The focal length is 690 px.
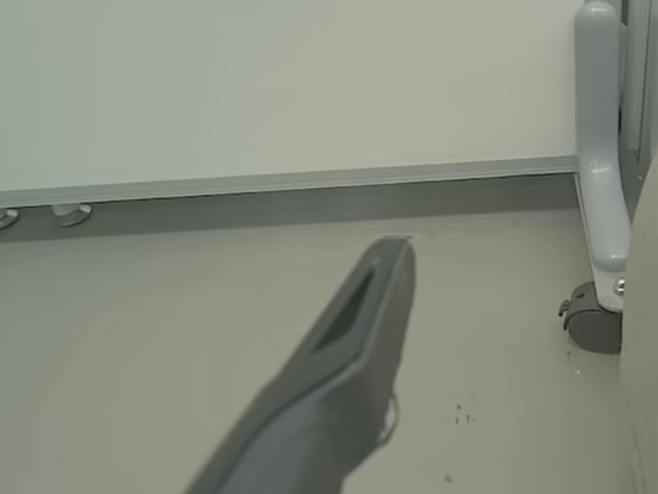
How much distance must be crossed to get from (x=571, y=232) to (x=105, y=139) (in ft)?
1.52

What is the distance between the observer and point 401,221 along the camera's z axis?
746mm

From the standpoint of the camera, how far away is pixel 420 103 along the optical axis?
641mm

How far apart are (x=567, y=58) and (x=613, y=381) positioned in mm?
286

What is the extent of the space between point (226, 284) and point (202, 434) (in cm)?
17.6

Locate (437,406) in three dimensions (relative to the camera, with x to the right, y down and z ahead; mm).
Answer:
(85, 127, 554)

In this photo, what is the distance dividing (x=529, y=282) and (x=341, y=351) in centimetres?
56.6

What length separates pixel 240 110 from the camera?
0.69m

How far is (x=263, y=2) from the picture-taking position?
613 mm

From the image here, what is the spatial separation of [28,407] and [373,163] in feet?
1.18

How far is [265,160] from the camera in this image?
718 mm

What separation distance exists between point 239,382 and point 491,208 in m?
0.30

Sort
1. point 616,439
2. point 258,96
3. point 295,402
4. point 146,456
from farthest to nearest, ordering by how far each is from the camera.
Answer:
point 258,96 → point 146,456 → point 616,439 → point 295,402

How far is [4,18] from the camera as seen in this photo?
673mm

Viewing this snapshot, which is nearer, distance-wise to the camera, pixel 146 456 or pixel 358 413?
pixel 358 413

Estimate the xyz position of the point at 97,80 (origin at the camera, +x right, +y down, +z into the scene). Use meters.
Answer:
(-0.205, -0.154, 0.696)

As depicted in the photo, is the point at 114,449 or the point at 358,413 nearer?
the point at 358,413

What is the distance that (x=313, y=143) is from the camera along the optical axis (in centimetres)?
69.4

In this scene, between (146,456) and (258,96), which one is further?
(258,96)

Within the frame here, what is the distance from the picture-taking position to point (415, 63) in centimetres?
61.7

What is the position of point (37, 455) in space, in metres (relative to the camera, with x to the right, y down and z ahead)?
(-0.222, 0.163, 0.629)

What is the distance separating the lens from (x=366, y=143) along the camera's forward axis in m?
0.68

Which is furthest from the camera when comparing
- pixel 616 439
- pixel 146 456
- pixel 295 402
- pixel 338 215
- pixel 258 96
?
pixel 338 215
